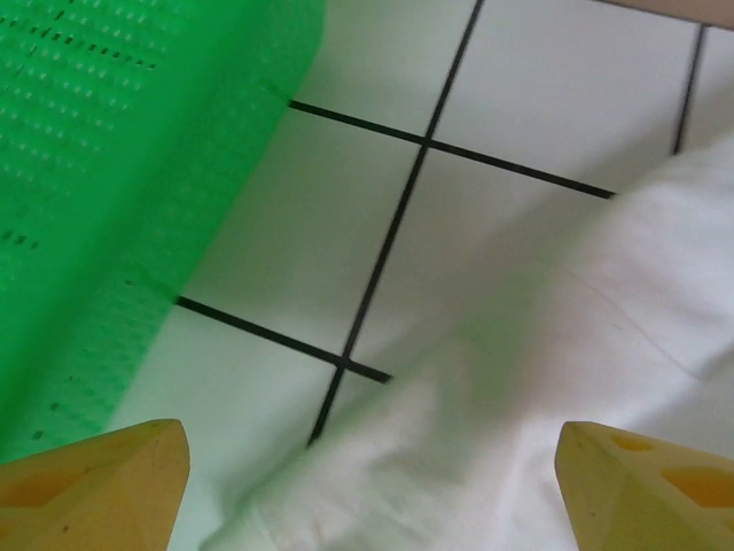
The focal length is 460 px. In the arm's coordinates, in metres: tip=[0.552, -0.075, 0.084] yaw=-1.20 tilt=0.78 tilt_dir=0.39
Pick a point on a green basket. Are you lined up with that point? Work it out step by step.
Green basket: pixel (92, 139)
Going straight down, the gripper lands at: (374, 437)
Gap right in the image ≈ -0.121 m
Gap up in the image ≈ 0.122 m
Image right, in the arm's axes = (cos(yaw), sin(yaw)) = (cos(-1.20), sin(-1.20)) = (0.362, -0.932)
Image up, in the arm's axes = (-sin(yaw), cos(yaw)) = (0.932, 0.362)
Move = gap right · image right + gap up · image up = -0.121 · (0.362, -0.932) + 0.122 · (0.932, 0.362) = (0.070, 0.157) m
New position = tip + move = (0.552, -0.075) + (0.070, 0.157) = (0.622, 0.082) m
Distance to move = √(0.070² + 0.157²) = 0.172 m
Lined up (within 0.02 m)? 0.172 ≥ 0.02, so no
